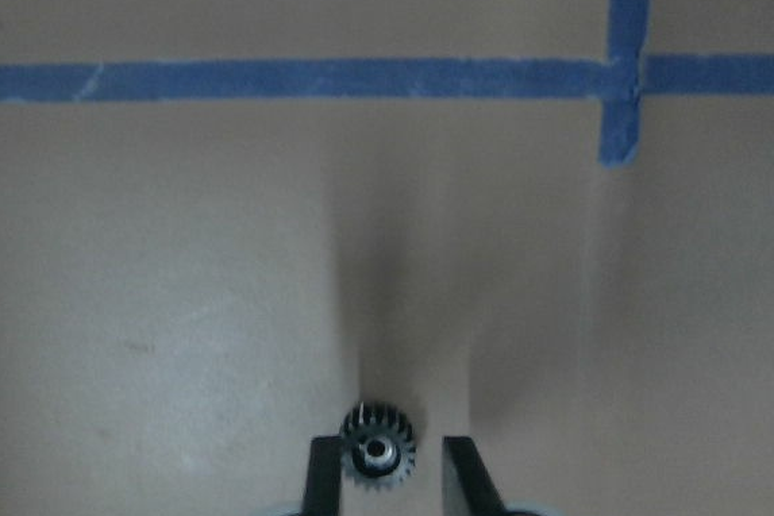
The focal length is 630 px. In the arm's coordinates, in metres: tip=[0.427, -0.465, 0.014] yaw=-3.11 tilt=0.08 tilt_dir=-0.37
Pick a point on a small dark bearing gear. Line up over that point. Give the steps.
Small dark bearing gear: at (378, 451)
Going straight down, the gripper lands at: (390, 452)
Offset right in the picture ≈ -0.003 m
Offset up in the picture ≈ 0.000 m
Picture right, in the arm's axes = (cos(yaw), sin(yaw)) = (cos(-3.11), sin(-3.11)) = (-1.000, -0.032)
Picture up, in the arm's axes = (-sin(yaw), cos(yaw)) = (0.032, -1.000)
Move = offset right * picture right + offset up * picture up = -0.003 * (-1.000, -0.032) + 0.000 * (0.032, -1.000) = (0.003, 0.000) m
Goal = tip + move = (0.427, -0.465) + (0.003, 0.000) = (0.430, -0.465) m
Length of the move = sqrt(0.003^2 + 0.000^2) = 0.003 m
Lined up to begin with (within 0.02 m)? 0.003 < 0.02, so yes
